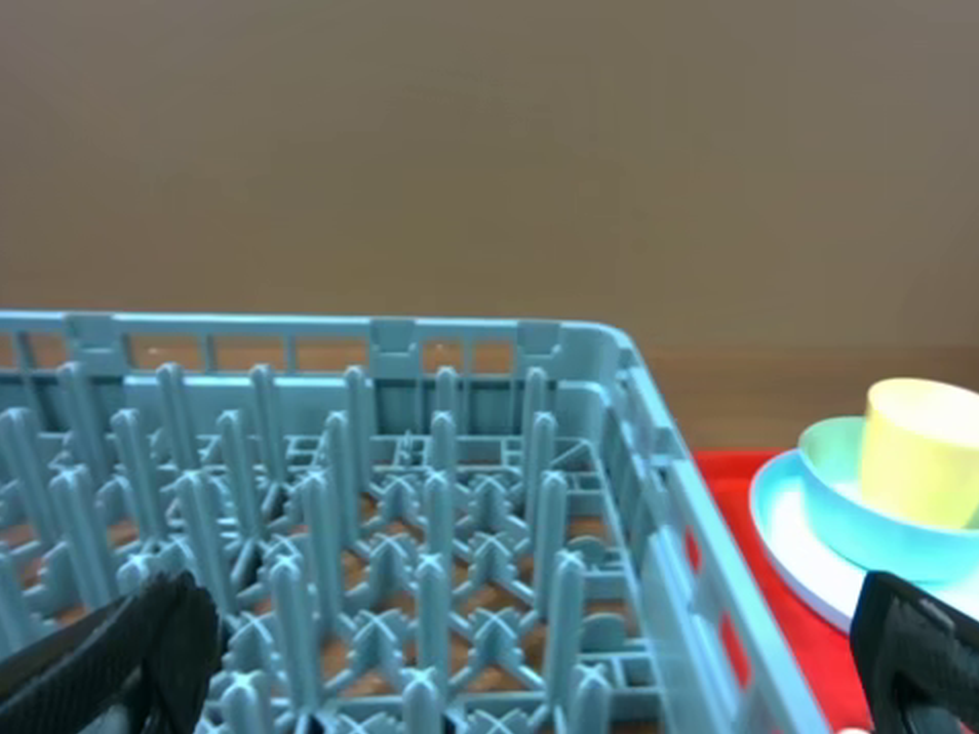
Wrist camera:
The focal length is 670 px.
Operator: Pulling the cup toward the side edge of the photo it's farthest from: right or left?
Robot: Left
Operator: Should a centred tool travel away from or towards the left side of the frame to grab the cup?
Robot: Away from
